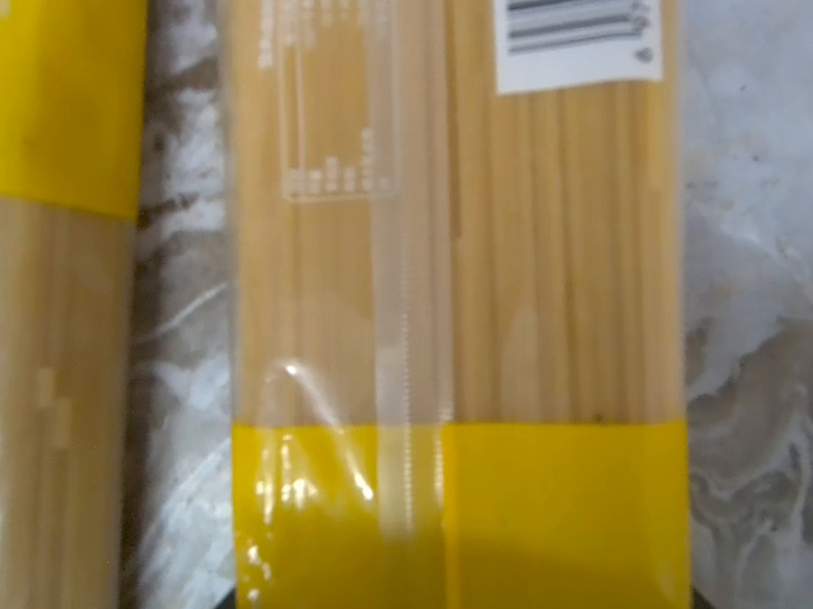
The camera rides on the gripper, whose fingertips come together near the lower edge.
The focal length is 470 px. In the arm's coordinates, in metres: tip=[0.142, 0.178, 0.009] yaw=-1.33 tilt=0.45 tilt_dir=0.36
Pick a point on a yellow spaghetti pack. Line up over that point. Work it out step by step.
Yellow spaghetti pack: pixel (455, 315)
Spot straight below the gripper: (456, 583)
Offset right in the image ≈ 0.002 m
Offset up in the image ≈ 0.053 m
Image right, in the arm's axes = (cos(yaw), sin(yaw)) = (cos(-1.33), sin(-1.33)) = (0.238, -0.971)
Image up, in the arm's axes = (-sin(yaw), cos(yaw)) = (0.971, 0.238)
Move = offset right × image right + offset up × image up = 0.002 × (0.238, -0.971) + 0.053 × (0.971, 0.238) = (0.052, 0.011) m
Goal = tip + move = (0.142, 0.178) + (0.052, 0.011) = (0.194, 0.189) m
Length of the move = √(0.052² + 0.011²) = 0.053 m
Lined up already (within 0.02 m)? 0.053 ≥ 0.02, so no
